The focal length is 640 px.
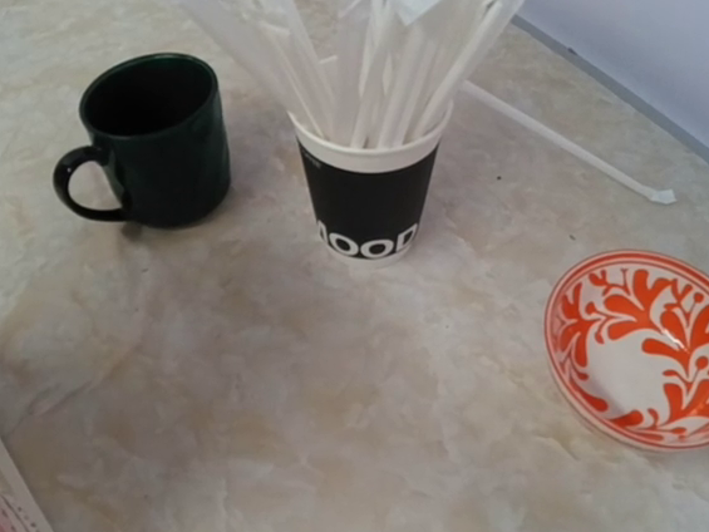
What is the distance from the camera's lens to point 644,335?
0.34 meters

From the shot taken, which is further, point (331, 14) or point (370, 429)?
point (331, 14)

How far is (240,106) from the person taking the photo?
505 millimetres

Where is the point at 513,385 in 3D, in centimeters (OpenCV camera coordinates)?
(8.9, 6.7, 35.0)

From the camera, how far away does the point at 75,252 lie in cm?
41.1

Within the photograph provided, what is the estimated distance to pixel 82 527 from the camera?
298 mm

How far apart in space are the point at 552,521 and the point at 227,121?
0.37 m

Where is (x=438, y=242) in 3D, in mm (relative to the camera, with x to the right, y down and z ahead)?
(55, -15, 414)

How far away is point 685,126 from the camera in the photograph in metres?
0.52

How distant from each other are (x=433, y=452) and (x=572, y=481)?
0.245 ft

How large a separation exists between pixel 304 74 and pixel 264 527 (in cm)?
21.5

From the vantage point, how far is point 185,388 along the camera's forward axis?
13.76 inches

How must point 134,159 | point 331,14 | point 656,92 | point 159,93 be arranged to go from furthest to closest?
point 331,14, point 656,92, point 159,93, point 134,159

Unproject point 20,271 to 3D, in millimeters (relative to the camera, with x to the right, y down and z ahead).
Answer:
(-225, 4, 401)

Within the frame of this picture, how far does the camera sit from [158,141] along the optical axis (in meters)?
0.36

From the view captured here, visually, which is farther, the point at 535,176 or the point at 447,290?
the point at 535,176

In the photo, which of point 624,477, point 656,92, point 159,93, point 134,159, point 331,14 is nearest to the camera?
point 624,477

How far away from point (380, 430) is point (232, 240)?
16.3 cm

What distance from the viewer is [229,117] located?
496mm

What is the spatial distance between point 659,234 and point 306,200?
9.68 inches

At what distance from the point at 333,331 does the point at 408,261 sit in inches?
2.75

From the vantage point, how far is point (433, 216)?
42.8 centimetres

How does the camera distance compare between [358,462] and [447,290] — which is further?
[447,290]
